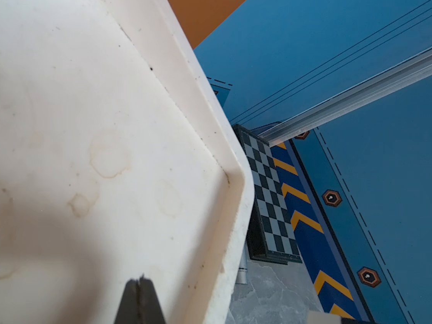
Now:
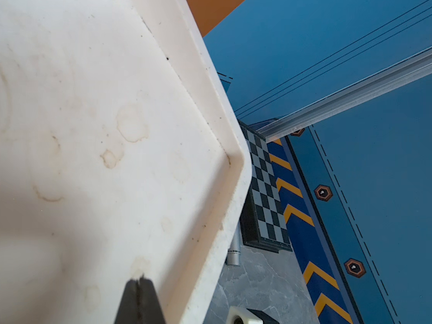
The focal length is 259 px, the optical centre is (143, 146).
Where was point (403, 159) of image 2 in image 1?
[415, 160]
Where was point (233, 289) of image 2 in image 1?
[240, 309]
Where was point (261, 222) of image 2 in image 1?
[268, 234]
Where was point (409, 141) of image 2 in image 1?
[421, 141]
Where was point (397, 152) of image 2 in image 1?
[409, 153]
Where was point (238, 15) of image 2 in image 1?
[236, 19]
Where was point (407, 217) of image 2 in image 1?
[422, 223]
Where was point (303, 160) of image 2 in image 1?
[309, 164]
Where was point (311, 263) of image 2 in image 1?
[321, 272]
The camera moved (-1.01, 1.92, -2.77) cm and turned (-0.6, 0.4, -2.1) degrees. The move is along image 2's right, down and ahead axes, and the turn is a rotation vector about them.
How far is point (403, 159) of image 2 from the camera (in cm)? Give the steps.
In image 1: (415, 160)
Lens distortion: small
With the camera's turn undone = (415, 160) rotated by (0.6, -0.4, 2.1) degrees = (410, 167)
Disparity in y = 167 - 159 = 8 px, too small to triangulate
Depth by eye ≈ 64.1 cm
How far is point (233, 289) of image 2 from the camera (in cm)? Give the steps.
In image 1: (240, 309)
Lens distortion: small, but non-square pixels can throw off triangulation
Depth by eye ≈ 51.3 cm
